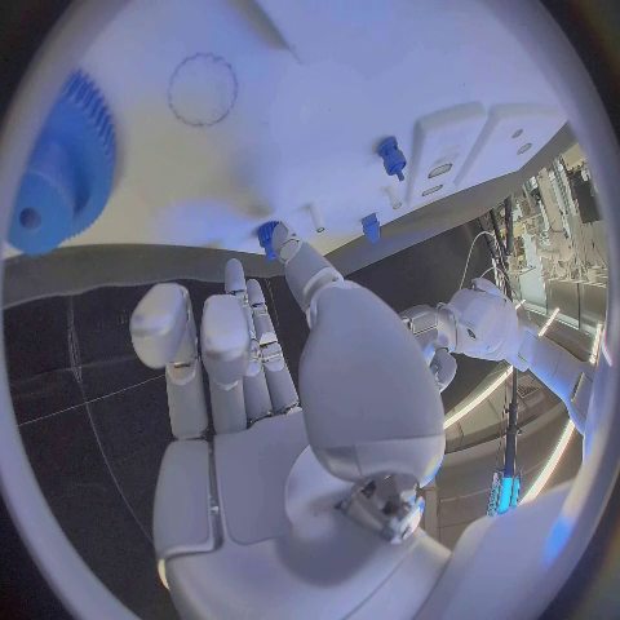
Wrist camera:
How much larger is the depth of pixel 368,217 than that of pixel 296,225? roughly 2.9 cm
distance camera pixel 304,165 roughly 8.9 cm
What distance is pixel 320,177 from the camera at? roughly 10.3 cm
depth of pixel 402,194 roughly 15.5 cm
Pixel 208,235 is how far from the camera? roughly 11.7 cm
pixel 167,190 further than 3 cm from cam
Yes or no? yes
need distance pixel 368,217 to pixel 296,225 roughly 9.1 cm
